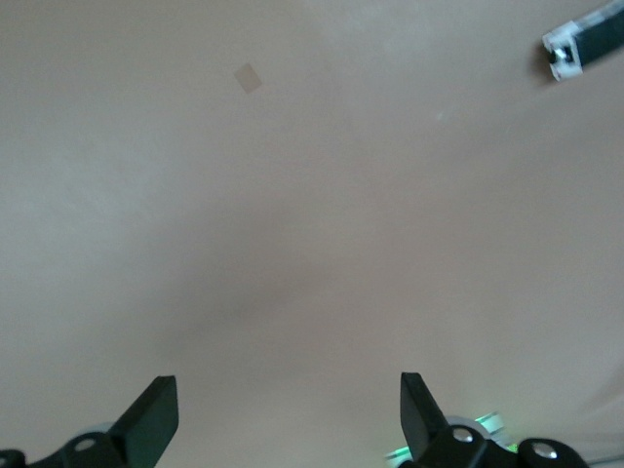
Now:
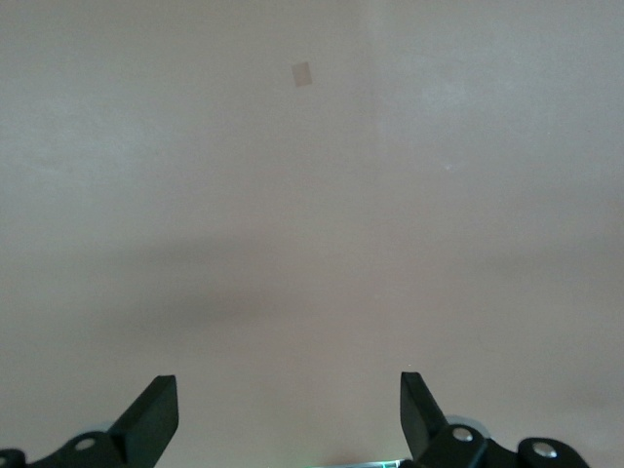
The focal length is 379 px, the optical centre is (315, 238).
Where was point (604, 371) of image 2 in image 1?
out of view
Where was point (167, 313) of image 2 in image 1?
[211, 359]
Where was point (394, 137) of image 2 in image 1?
[370, 107]
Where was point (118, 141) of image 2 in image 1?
[95, 218]
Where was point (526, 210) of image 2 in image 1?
[539, 130]
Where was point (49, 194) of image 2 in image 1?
[55, 291]
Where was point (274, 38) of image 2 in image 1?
[204, 51]
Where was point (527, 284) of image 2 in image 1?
[565, 206]
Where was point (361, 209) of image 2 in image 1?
[362, 194]
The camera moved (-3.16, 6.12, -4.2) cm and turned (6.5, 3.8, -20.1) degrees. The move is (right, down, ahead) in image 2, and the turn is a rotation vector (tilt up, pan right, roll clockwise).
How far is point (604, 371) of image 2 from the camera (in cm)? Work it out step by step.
In image 1: out of view, so can't triangulate
Depth ≈ 61.2 cm
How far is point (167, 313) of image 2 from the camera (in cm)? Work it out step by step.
In image 1: (211, 359)
Lens distortion: small
With the camera's turn undone = (211, 359) rotated by (-6.5, -3.8, 20.1) degrees = (134, 360)
Disparity in y = 360 - 313 = 47 px
Pixels from centre = 360 - 238 = 122 px
Depth = (focal length · move down - pixels from centre · move ahead) / disparity = (379 · 6.12 - 122 · (-4.2)) / 47 = (2319.48 - (-512.4)) / 47 = 2831.88 / 47 = 60.3 cm
